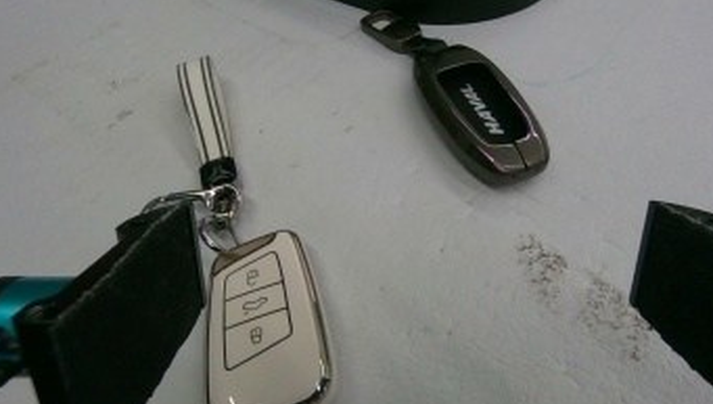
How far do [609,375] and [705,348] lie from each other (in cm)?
7.5

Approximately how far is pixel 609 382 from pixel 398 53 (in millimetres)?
192

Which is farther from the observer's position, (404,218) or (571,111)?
(571,111)

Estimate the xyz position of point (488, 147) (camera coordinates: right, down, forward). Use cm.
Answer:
(5.5, -2.3, 18.7)

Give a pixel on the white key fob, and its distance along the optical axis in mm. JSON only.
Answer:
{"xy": [266, 331], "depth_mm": 144}

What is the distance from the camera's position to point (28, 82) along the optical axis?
28.2cm

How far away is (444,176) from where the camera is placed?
0.650ft

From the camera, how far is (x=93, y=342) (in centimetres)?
6.2

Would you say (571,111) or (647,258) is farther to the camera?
(571,111)

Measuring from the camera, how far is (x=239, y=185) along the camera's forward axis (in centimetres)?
20.3

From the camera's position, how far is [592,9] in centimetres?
26.4

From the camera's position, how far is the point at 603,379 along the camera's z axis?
0.460ft

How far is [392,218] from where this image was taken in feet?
0.615

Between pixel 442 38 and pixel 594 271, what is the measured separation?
6.34 inches

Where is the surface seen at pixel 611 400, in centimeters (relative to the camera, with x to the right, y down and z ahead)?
(7.8, 6.1, 13.6)

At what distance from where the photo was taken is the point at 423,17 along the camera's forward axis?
0.889 ft

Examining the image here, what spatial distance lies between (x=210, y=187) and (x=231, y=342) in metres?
0.076
